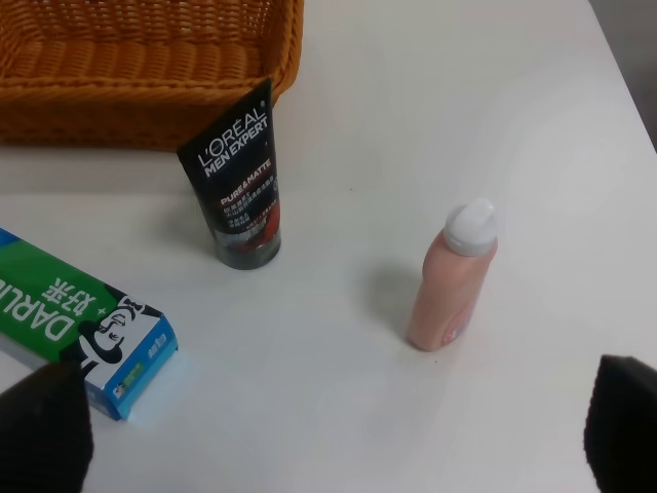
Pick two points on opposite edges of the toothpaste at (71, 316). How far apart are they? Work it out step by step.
Physical span ≈ 5.6 cm
Opposite edges: (46, 359), (95, 278)
Span in the image = sqrt((95 - 46)^2 + (359 - 278)^2) = 95 px
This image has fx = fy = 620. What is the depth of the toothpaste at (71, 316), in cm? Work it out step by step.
Distance = focal length * physical span / span in the image = 620 * 5.6 / 95 = 36.5 cm
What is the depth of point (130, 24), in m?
0.559
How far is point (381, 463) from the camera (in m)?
0.362
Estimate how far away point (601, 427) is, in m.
0.121
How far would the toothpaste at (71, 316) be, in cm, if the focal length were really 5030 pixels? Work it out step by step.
Distance = focal length * physical span / span in the image = 5030 * 5.6 / 95 = 296.5 cm
